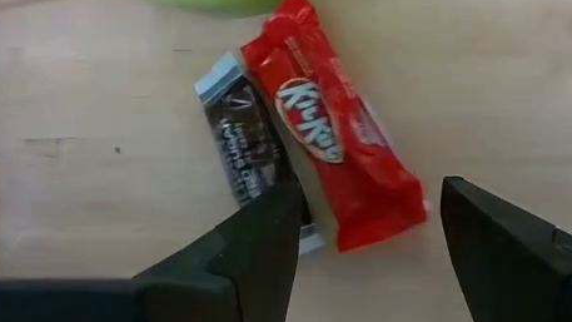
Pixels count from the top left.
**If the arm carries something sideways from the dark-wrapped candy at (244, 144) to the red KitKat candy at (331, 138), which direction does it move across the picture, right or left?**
right

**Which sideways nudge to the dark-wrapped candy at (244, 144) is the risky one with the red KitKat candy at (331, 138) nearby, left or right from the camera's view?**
right

